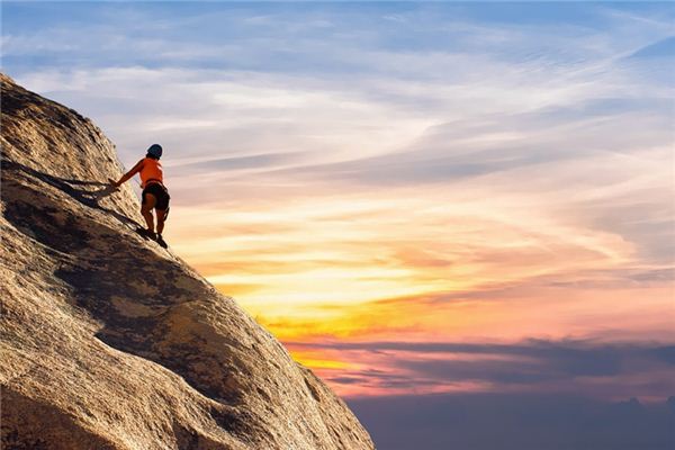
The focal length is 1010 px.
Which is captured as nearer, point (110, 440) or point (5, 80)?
point (110, 440)

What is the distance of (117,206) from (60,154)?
2.06 meters

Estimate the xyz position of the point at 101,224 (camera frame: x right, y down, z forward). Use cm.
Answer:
(-583, -1, 2491)

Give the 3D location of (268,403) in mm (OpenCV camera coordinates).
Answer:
(-1492, 3846, 21734)

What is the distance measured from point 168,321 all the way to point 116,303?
1.33m

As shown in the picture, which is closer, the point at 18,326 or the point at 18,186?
the point at 18,326

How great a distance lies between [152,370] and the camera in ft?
65.1

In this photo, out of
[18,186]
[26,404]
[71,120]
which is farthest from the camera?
[71,120]

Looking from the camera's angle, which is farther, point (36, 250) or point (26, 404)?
point (36, 250)

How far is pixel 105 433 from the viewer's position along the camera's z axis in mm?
16562

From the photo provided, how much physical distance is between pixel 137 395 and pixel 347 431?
34.3 feet

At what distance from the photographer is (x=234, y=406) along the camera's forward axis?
20.7 meters

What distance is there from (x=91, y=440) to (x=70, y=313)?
5425 millimetres

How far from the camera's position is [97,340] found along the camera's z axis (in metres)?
19.9

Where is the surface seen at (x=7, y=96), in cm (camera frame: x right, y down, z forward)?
(-918, -358, 2800)

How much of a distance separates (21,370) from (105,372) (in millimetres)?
1948

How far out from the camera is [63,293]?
2183 centimetres

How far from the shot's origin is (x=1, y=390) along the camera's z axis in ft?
53.2

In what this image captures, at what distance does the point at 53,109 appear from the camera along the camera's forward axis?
28.7 metres

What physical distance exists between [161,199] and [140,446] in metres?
11.2

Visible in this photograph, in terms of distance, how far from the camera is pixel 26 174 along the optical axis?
2475cm

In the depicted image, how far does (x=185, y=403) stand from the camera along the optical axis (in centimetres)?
1953

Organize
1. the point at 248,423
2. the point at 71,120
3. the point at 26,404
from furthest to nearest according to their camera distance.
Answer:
the point at 71,120, the point at 248,423, the point at 26,404
